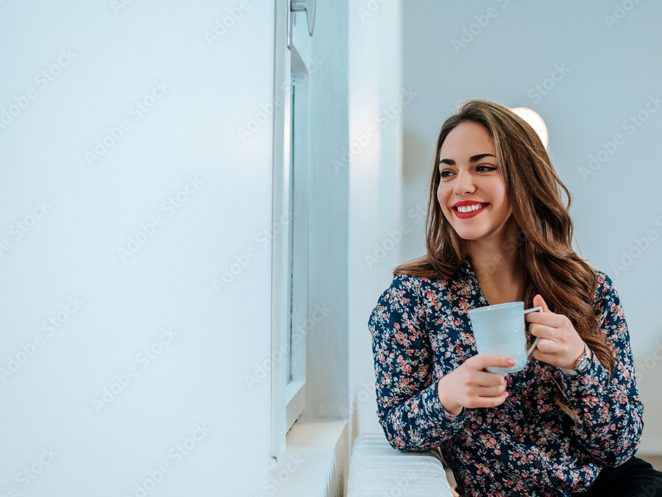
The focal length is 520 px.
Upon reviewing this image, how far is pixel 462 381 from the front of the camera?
2.79 ft

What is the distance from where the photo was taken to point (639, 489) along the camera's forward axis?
0.97 meters

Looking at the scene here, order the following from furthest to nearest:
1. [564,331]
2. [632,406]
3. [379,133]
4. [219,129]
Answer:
[379,133] > [632,406] > [564,331] > [219,129]

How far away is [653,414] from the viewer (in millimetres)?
2347

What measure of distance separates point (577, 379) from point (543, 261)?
278 millimetres

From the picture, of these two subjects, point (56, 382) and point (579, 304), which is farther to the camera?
point (579, 304)

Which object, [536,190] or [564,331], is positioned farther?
[536,190]

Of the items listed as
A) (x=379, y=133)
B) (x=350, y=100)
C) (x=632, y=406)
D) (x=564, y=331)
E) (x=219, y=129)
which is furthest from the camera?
(x=379, y=133)

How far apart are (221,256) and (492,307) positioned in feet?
1.30

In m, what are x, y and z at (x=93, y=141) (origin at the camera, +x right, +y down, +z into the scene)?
(-0.19, -0.08, 0.40)

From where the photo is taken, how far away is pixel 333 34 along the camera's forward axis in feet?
4.76

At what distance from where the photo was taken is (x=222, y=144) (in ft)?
2.12

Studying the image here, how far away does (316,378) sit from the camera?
1459mm

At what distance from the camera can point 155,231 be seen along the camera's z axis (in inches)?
19.3

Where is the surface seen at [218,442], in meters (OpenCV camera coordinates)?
(-0.13, 0.23, 0.61)

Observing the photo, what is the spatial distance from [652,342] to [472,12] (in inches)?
68.3

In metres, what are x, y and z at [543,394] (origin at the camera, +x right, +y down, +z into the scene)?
(0.42, 0.29, 1.03)

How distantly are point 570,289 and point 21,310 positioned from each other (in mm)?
1001

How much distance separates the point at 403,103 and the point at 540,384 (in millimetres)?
1760

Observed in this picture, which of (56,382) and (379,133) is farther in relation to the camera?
(379,133)

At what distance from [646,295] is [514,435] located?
1.70 m

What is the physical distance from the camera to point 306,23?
1.42 m

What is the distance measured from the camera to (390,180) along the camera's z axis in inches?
93.4
